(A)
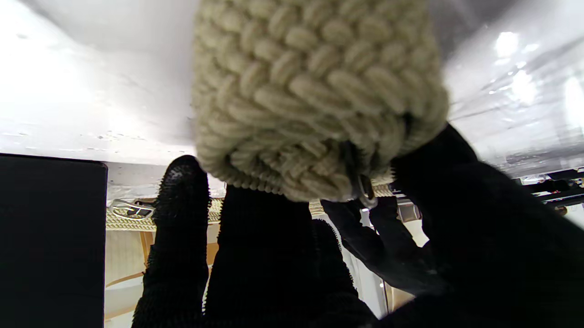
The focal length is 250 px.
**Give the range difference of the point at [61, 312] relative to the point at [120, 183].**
-8.0 cm.

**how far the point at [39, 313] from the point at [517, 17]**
20.5 cm.

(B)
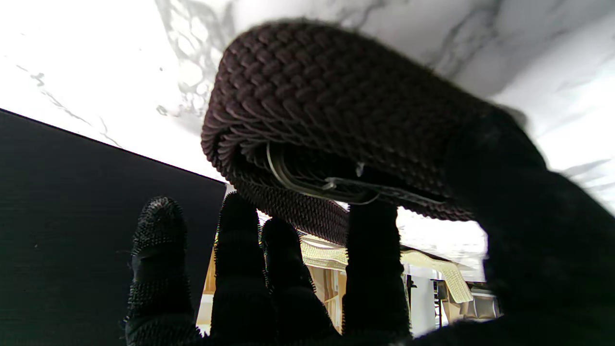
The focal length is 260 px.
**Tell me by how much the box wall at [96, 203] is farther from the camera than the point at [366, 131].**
7.5 cm.

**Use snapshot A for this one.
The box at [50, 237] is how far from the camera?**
11.5 cm.

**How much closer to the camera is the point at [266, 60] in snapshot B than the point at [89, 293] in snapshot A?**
4.5 cm.

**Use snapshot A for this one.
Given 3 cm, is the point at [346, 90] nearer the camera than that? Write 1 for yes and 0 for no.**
0

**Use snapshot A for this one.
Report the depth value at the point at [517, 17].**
6.6 cm.

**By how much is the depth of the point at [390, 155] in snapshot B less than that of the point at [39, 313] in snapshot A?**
3.1 cm.

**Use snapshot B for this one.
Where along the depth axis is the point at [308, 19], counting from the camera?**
7.4 cm.

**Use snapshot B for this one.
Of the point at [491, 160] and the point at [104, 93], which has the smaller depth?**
The point at [491, 160].

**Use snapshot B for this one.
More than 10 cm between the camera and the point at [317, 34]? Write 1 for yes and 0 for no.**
0

